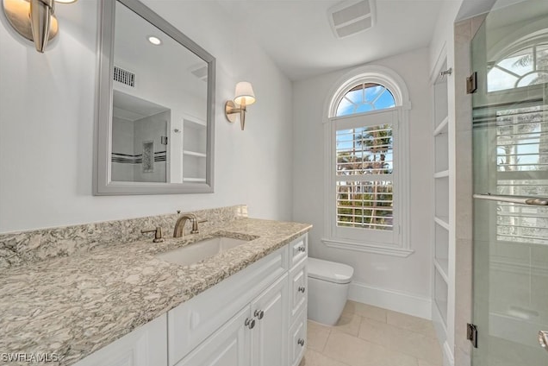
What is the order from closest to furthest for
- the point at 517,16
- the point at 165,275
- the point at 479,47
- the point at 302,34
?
the point at 165,275
the point at 517,16
the point at 479,47
the point at 302,34

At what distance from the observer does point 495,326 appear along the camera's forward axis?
3.67ft

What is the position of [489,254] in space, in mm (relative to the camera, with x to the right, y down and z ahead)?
(1199, 394, 1171)

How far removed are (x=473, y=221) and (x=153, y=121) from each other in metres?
1.88

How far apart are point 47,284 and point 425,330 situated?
2405 mm

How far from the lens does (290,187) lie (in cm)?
259

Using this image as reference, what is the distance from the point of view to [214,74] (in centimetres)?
147

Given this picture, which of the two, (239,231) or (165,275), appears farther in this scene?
(239,231)

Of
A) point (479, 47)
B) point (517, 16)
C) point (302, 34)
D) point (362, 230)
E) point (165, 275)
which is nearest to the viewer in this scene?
point (165, 275)

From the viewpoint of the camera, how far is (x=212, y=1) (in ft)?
4.84

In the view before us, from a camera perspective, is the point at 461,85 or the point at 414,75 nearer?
the point at 461,85

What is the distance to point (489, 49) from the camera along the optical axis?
3.82 feet

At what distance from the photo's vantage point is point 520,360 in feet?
3.24

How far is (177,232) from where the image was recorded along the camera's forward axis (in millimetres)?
1094

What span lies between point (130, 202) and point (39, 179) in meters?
0.31

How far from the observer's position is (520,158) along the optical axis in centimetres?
102

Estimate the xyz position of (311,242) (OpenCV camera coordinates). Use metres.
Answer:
(0.44, 0.69, 2.49)

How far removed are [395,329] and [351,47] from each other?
2.51 metres

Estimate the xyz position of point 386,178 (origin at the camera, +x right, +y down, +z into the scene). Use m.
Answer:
(1.14, -0.05, 2.13)

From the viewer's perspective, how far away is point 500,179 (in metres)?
1.12

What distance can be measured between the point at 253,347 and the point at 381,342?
4.22ft

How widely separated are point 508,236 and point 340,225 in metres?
1.36

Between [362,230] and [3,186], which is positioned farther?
[362,230]
